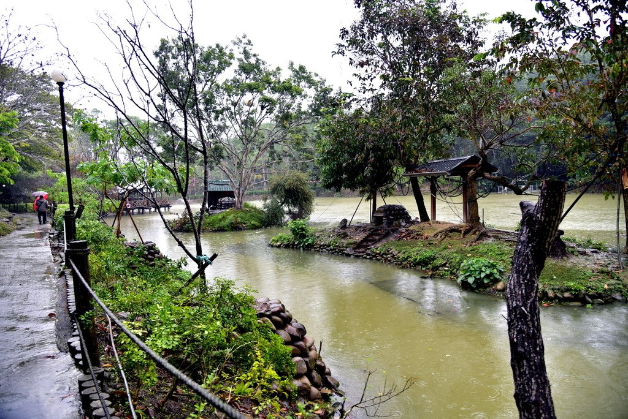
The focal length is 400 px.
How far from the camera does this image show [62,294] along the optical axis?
573 centimetres

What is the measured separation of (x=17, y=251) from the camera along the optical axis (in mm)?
9797

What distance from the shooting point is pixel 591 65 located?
6.48 meters

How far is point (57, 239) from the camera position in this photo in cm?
1127

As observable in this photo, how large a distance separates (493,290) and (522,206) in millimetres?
5420

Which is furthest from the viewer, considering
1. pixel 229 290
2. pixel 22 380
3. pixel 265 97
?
pixel 265 97

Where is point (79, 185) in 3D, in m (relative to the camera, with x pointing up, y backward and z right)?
(0.78, -13.39, -7.77)

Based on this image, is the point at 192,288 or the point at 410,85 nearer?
the point at 192,288

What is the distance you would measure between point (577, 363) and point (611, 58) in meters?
4.36

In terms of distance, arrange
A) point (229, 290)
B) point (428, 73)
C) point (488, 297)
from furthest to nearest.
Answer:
point (428, 73) > point (488, 297) > point (229, 290)

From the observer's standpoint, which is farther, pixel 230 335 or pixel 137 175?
pixel 137 175

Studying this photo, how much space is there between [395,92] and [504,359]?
947 centimetres

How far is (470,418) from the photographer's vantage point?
4.00 m

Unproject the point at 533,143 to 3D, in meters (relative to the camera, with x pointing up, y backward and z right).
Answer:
(1.68, -10.20, 5.53)

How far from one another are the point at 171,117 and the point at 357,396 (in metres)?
4.12

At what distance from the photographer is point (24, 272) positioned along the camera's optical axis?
288 inches

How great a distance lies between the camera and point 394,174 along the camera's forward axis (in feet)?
50.4

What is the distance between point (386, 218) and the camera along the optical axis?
577 inches

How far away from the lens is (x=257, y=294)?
8.71 metres

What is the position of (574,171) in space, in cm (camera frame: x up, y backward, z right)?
(74, -780, 503)

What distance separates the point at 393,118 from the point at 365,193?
4.16 meters

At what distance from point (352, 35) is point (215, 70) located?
10882 mm
